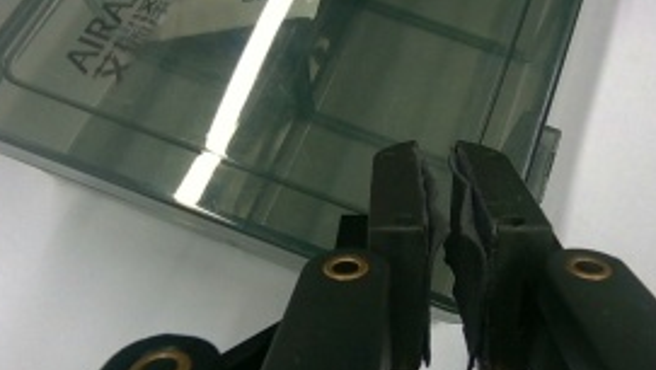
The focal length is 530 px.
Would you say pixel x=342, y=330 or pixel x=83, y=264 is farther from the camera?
pixel x=83, y=264
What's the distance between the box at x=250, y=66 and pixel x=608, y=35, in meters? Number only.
0.127
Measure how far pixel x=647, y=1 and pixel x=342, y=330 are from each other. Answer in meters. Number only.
0.190
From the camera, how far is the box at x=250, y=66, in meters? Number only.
0.180
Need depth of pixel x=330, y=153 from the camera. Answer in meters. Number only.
0.168
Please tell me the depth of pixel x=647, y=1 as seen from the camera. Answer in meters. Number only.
0.186
